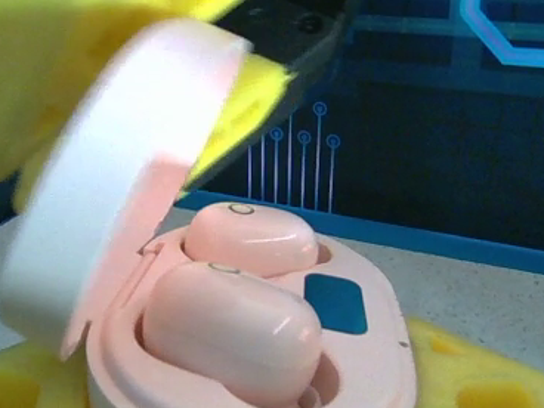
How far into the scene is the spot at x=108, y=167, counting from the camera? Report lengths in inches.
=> About 2.2 inches
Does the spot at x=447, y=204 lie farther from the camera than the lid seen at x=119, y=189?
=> Yes
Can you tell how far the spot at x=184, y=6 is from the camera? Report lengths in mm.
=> About 80 millimeters
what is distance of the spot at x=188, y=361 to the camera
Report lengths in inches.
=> About 2.5 inches
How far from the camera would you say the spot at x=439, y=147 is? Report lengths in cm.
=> About 65.4 centimeters
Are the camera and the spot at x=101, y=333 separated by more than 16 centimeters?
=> No
